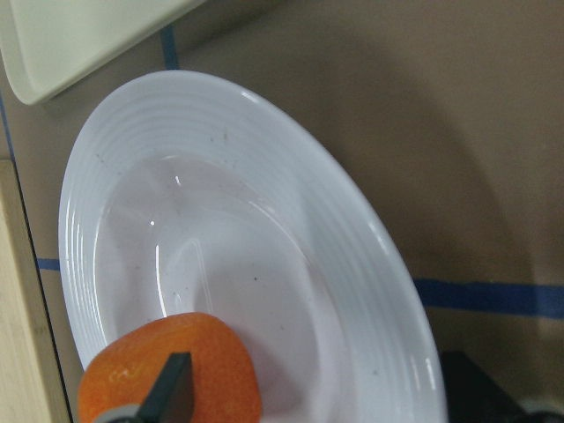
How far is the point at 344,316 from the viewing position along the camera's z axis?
12.5 cm

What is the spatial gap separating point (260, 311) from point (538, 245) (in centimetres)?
11.3

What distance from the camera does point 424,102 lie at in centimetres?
12.9

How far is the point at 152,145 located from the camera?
17.1 cm

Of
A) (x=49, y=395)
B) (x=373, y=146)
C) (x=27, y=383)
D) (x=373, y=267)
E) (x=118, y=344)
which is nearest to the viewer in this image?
(x=373, y=267)

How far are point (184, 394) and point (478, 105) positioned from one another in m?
0.128

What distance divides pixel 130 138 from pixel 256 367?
0.392 feet

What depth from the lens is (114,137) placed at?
18.3 cm

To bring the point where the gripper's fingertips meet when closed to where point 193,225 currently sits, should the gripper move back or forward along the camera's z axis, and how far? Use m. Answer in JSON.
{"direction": "forward", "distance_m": 0.035}

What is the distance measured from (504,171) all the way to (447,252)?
31mm

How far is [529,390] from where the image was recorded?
0.124m

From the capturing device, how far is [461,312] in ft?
0.436

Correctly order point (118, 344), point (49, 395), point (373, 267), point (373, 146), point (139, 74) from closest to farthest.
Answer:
1. point (373, 267)
2. point (373, 146)
3. point (118, 344)
4. point (139, 74)
5. point (49, 395)

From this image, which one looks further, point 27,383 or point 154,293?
point 27,383

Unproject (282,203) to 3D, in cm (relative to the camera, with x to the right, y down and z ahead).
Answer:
(0.0, -0.3, 13.1)

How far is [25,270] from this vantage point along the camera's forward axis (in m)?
0.358

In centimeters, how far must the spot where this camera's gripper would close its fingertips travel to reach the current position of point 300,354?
1.5

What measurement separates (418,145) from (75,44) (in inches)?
8.63

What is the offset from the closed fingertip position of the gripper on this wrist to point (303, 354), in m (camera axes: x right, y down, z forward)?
(-0.003, 0.003, 0.012)

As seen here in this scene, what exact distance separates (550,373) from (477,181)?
0.060 meters

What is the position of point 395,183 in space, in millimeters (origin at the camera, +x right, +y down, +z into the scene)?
(38, -9, 139)

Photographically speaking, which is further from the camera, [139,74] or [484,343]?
[139,74]

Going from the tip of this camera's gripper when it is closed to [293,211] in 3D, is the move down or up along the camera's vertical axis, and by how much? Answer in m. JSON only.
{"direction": "up", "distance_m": 0.058}

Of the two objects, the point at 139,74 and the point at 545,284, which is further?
the point at 139,74

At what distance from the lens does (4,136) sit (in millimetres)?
354

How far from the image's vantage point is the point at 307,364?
0.172 metres

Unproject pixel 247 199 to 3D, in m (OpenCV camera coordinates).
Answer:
(-0.015, -0.005, 0.164)
